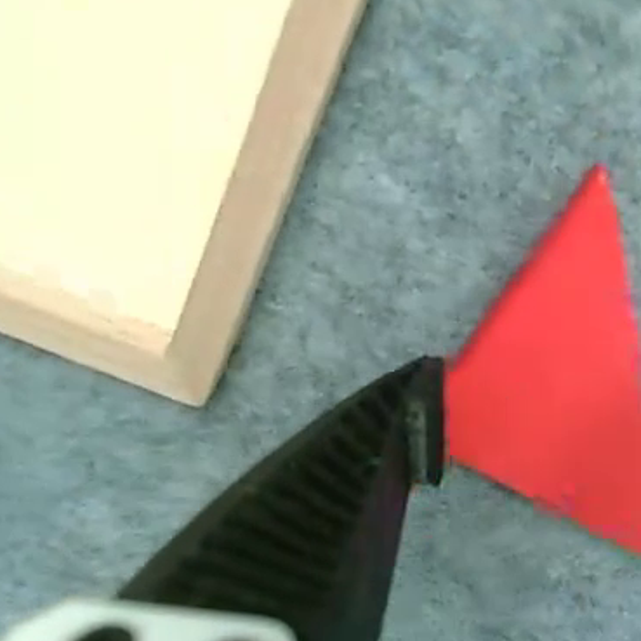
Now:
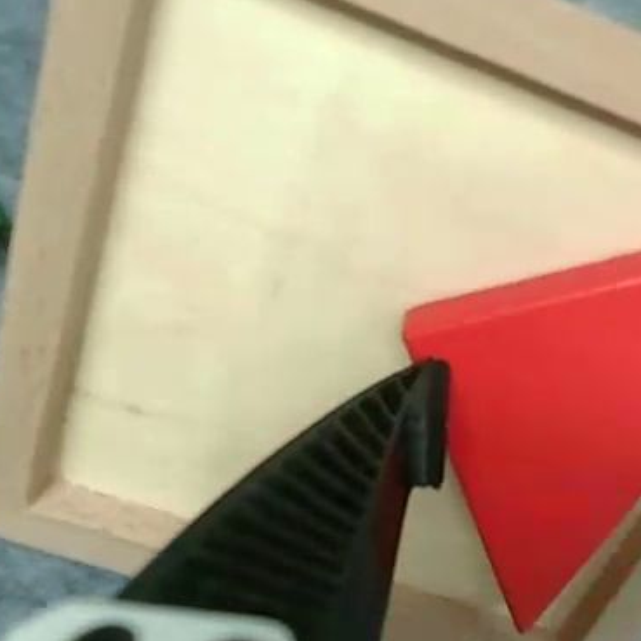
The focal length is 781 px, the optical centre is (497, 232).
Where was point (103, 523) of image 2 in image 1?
out of view
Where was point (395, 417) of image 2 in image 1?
on the gripper
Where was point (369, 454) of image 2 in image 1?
on the gripper
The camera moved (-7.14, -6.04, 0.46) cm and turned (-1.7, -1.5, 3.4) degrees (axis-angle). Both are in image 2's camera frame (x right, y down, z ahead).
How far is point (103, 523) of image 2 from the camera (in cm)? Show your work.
In image 1: out of view, so can't triangulate
Depth by eye ≈ 13.7 cm
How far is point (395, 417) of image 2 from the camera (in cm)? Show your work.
In image 1: it moves with the camera, so can't triangulate
Depth by eye ≈ 10.5 cm
